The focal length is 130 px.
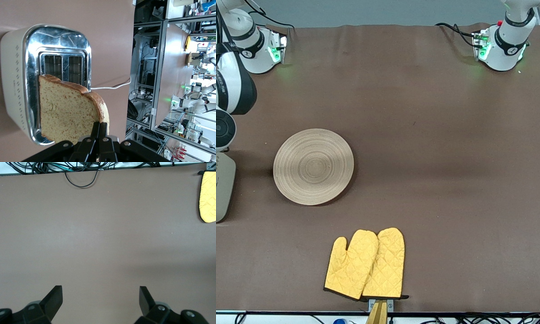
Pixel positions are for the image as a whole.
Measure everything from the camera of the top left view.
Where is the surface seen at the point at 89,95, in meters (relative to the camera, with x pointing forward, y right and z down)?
(0.163, -0.024, 0.017)

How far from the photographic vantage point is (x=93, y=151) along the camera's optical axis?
4.28 inches

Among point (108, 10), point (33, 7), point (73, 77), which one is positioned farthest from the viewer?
point (108, 10)

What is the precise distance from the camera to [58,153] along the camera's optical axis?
0.325 feet

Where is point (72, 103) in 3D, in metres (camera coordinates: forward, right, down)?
(0.180, -0.050, 0.030)

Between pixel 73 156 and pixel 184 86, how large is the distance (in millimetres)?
2676

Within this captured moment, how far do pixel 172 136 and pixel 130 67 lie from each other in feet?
3.285

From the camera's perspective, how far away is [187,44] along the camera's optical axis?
75.82 inches

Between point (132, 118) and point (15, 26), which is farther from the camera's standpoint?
point (132, 118)

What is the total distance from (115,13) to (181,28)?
4.239 feet

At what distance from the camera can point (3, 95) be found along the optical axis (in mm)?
335

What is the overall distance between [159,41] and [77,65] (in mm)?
1144

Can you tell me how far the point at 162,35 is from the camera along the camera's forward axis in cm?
120.7

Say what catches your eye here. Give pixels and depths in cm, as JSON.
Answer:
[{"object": "speckled bread", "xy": [65, 112], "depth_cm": 19.2}]

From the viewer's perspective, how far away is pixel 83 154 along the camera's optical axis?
90 mm

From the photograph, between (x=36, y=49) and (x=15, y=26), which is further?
(x=15, y=26)

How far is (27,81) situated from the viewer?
21.9 cm

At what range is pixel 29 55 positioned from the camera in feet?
0.698
